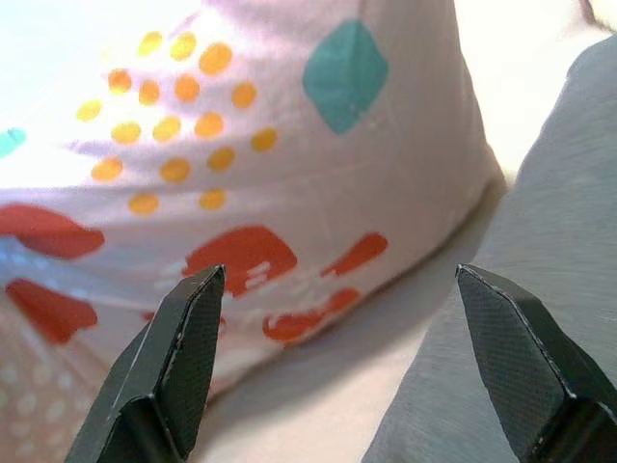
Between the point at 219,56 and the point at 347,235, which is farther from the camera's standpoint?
the point at 347,235

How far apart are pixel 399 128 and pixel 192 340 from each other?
0.238m

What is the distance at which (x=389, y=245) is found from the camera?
32.9 cm

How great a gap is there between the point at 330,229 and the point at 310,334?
11.1 centimetres

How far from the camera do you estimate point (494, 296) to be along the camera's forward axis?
93 millimetres

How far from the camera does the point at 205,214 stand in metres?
0.263

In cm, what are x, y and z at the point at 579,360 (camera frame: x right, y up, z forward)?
(5.0, -2.4, 7.1)

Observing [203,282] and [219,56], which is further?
[219,56]

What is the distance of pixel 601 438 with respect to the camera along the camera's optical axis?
6.7 centimetres

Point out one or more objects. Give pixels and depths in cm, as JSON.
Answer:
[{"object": "spotted pillow", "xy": [251, 165], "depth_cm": 25.6}]

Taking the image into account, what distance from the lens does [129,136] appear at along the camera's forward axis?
0.786 feet

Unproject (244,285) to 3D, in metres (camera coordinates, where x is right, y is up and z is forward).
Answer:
(-0.050, -0.045, 0.300)

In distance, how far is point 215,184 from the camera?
257mm

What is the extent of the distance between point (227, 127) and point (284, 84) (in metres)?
0.045

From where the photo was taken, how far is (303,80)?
0.793 ft

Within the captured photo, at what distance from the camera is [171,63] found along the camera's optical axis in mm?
230

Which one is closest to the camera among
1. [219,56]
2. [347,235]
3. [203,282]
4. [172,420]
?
[172,420]

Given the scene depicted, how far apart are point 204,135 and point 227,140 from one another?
0.045 feet
